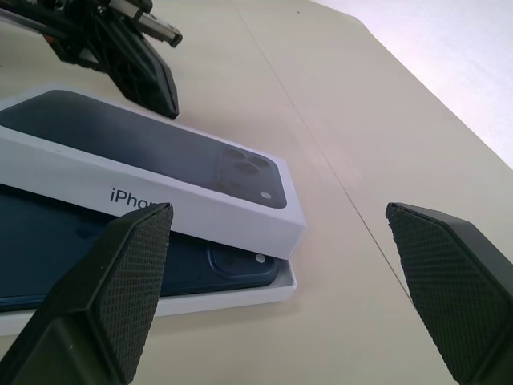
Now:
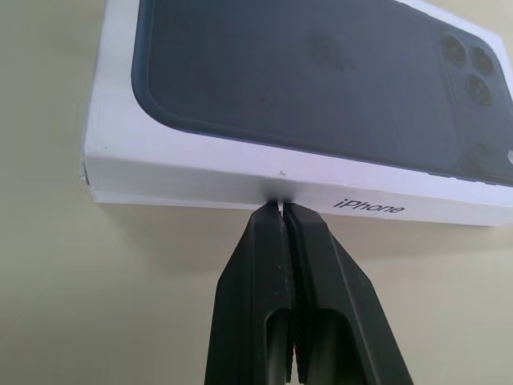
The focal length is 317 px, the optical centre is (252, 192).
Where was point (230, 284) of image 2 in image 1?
on the gripper
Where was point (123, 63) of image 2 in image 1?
out of view
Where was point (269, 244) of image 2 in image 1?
on the gripper
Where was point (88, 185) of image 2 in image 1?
out of view
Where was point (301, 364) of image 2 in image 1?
on the gripper
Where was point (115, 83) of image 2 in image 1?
out of view
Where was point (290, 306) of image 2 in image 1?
on the gripper
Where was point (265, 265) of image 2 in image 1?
on the gripper
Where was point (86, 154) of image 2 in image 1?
out of view
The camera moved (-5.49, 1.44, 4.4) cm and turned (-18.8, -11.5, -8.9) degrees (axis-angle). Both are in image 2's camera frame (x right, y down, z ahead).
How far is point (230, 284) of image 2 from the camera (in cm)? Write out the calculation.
Same point in image 1: it moves with the camera, so can't triangulate
Depth by eye ≈ 6.5 cm
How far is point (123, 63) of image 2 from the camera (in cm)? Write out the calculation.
Same point in image 1: out of view, so can't triangulate
Depth by eye ≈ 8.1 cm
